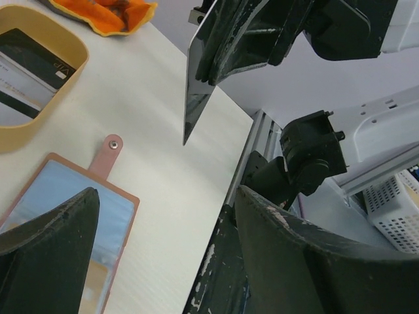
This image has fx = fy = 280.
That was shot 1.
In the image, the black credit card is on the left.
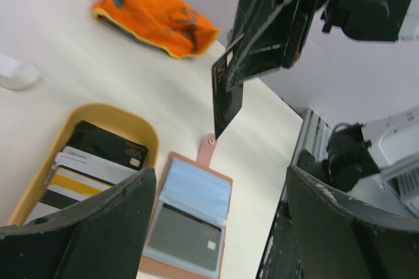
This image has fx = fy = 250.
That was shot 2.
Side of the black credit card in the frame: left.
